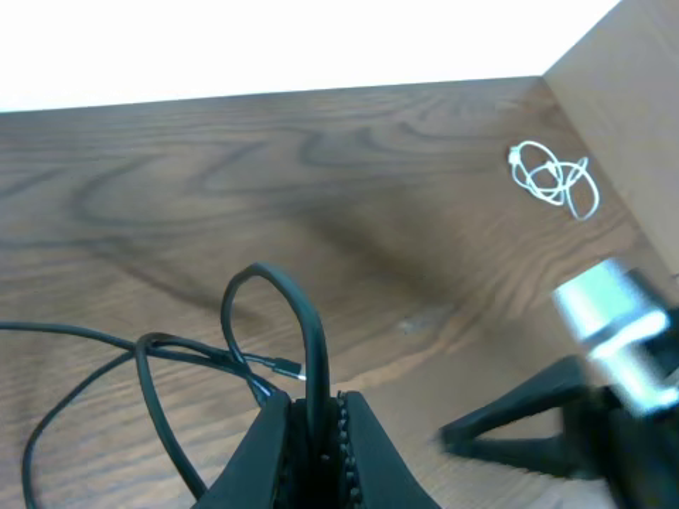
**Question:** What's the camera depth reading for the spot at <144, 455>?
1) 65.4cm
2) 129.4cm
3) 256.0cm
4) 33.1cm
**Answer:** 4) 33.1cm

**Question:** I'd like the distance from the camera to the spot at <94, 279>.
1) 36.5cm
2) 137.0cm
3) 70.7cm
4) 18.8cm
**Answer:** 1) 36.5cm

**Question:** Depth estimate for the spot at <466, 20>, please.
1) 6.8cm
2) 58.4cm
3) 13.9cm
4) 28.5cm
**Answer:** 2) 58.4cm

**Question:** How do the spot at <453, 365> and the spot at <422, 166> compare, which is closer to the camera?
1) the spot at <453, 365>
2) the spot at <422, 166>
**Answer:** 1) the spot at <453, 365>

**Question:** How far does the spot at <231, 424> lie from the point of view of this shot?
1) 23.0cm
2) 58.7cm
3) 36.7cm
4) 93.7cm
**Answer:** 3) 36.7cm

